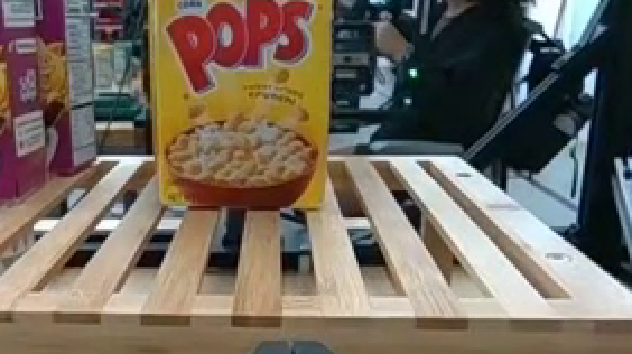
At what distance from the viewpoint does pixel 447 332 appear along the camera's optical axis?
0.710 feet

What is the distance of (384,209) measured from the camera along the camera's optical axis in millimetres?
341

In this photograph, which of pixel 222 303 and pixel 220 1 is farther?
pixel 220 1

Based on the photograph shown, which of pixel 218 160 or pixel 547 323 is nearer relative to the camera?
pixel 547 323

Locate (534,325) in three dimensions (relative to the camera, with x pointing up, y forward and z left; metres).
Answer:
(-0.044, 0.218, -0.063)

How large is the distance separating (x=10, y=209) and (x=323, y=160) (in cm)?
14.4

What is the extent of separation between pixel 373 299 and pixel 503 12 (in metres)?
1.86

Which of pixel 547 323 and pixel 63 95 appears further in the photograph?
pixel 63 95

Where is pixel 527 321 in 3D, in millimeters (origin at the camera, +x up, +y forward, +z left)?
(-43, 218, -62)

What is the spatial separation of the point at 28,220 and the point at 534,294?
20.5 centimetres

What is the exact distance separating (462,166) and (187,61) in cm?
19.9

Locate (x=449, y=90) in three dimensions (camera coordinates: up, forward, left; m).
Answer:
(0.223, 2.009, -0.345)

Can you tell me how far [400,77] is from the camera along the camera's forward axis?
209.8 centimetres

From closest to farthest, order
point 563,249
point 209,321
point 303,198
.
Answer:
1. point 209,321
2. point 563,249
3. point 303,198

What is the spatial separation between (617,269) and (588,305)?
60.0 cm

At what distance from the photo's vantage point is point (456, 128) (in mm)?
2043

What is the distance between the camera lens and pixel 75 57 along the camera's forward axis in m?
0.39

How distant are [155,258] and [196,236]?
34mm

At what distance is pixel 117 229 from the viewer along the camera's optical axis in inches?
11.67

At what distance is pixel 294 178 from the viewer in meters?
0.33

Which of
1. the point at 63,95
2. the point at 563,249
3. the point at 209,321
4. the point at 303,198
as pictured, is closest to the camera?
the point at 209,321

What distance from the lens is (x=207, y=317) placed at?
214 millimetres

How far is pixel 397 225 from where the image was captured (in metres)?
0.32
